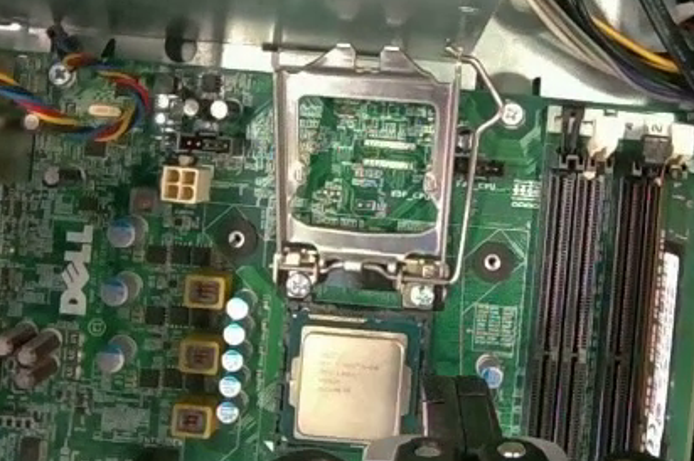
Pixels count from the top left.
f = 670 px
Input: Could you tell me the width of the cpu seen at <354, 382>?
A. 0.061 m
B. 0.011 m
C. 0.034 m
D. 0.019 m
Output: C
